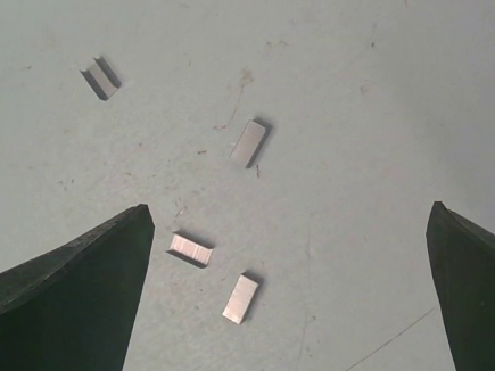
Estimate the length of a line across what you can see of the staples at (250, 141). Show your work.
Actual size ≈ 2.8 cm
Edge pixels: (238, 165), (260, 123)
Apparent size = √((260 − 238)² + (165 − 123)²) = 47 px
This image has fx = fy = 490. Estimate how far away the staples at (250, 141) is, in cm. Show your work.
Distance = focal length × actual size / apparent size = 490 × 2.8 / 47 = 29.2 cm
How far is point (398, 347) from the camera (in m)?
0.263
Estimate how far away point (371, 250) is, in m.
0.270
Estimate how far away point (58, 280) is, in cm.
9.0
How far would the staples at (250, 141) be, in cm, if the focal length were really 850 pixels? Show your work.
Distance = focal length × actual size / apparent size = 850 × 2.8 / 47 = 50.6 cm
